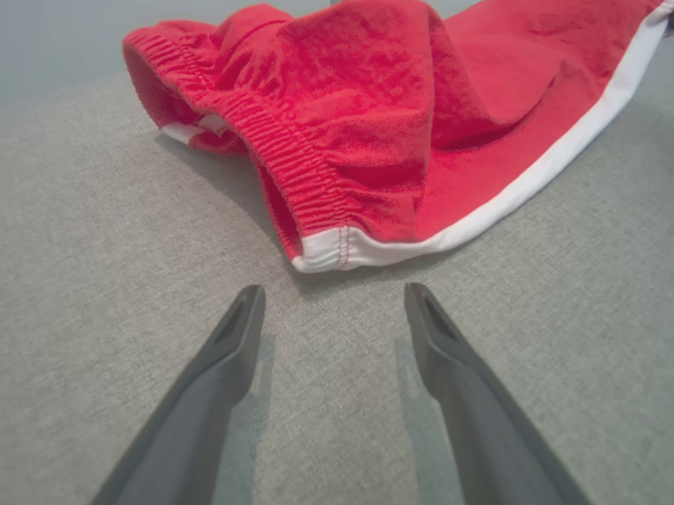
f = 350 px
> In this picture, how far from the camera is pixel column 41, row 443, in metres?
0.091 metres
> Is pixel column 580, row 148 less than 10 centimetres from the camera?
no
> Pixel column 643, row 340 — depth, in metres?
0.137 metres
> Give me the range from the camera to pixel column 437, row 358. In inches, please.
3.0 inches
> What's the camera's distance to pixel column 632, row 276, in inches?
6.2 inches
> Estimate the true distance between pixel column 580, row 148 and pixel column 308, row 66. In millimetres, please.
155 millimetres
